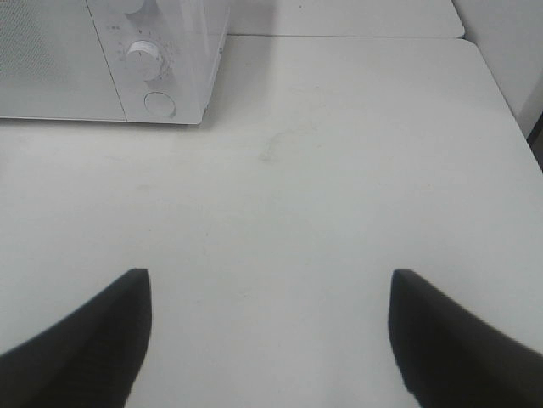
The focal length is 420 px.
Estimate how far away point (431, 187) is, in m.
0.48
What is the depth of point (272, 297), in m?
0.39
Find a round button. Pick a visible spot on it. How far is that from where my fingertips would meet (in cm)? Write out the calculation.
Where the fingertips would meet: pixel (272, 297), depth ~ 12.0 cm
Round button: pixel (159, 104), depth ~ 50.9 cm
Forward = object depth - fingertip depth = 50.9 - 12.0 = 38.9 cm
Right of the fingertips ~ -13.5 cm
Down from the fingertips ~ -13.1 cm
Straight-line distance = sqrt(forward**2 + right**2 + down**2) = sqrt(38.9**2 + (-13.5)**2 + (-13.1)**2) = 43.2 cm
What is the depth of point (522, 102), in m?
0.55
